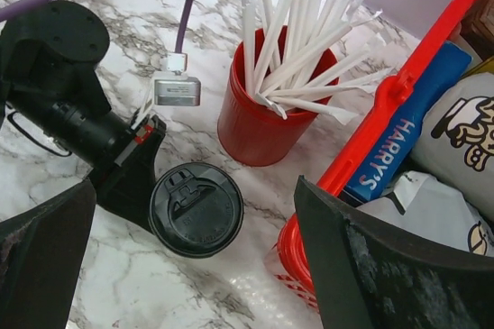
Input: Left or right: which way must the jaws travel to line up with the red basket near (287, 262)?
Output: Right.
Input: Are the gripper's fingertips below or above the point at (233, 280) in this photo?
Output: Above.
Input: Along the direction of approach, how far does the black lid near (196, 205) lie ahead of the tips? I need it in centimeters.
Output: About 8.4 centimeters.
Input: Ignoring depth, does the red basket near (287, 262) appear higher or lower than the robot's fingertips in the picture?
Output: Lower.
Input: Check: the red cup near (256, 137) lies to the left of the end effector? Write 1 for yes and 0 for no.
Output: 0
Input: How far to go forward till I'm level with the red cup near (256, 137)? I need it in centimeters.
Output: About 17.1 centimeters.
